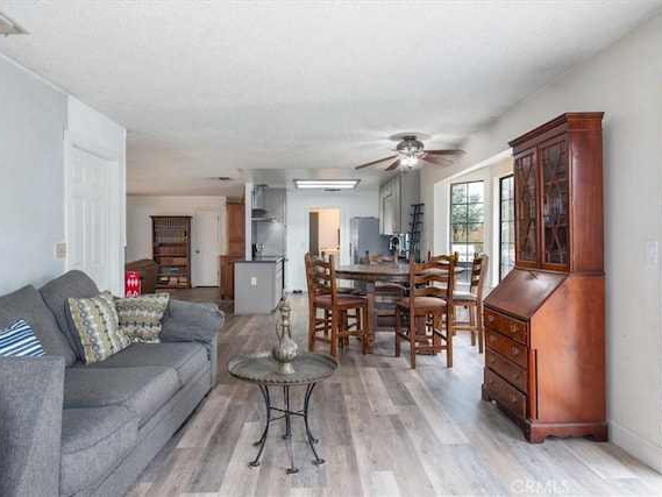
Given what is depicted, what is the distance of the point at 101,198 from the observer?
13.0 ft

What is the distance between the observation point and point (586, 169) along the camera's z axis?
2.49 m

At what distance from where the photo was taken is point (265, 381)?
2109 millimetres

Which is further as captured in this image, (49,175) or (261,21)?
(49,175)

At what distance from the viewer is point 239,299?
22.2 ft

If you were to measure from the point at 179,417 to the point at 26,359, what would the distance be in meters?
1.22

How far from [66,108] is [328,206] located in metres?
6.46

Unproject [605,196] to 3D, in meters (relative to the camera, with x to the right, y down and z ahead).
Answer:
(1.61, -0.31, 2.53)

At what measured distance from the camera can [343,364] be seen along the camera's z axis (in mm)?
4058

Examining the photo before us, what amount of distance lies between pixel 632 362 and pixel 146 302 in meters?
3.08

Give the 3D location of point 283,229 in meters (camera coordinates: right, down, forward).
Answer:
(-0.96, -0.38, 8.58)

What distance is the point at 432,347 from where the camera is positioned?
3.96 m

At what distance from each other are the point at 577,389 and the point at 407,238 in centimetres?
479

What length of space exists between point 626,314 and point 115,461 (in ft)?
8.74

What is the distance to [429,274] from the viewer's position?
4.05 m

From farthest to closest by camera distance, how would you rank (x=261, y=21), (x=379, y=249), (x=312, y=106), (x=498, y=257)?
1. (x=379, y=249)
2. (x=498, y=257)
3. (x=312, y=106)
4. (x=261, y=21)

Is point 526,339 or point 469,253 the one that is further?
point 469,253

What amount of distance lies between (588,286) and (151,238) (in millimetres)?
9633

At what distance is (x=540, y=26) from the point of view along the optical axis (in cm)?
225

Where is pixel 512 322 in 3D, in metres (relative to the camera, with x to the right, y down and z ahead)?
(1.14, 0.47, 2.70)

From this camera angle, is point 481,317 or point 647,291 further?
point 481,317

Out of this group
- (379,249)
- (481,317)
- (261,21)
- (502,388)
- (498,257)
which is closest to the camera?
(261,21)

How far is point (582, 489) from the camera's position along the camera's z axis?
2049mm
